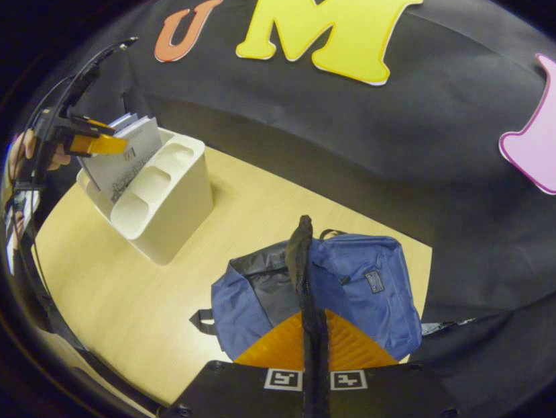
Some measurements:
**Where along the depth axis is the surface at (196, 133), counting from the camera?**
Roughly 561 millimetres.

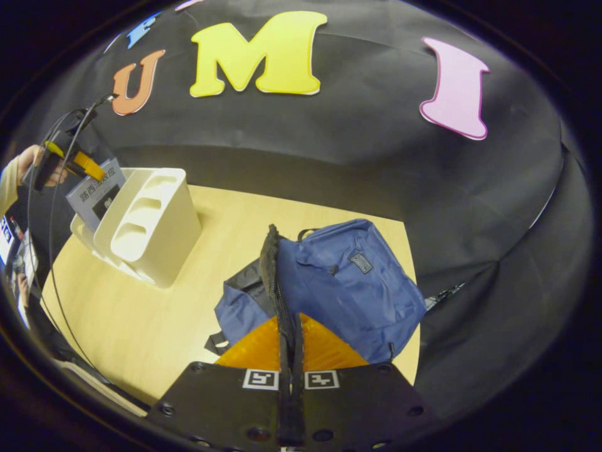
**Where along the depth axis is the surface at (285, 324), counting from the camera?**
Roughly 112 millimetres.

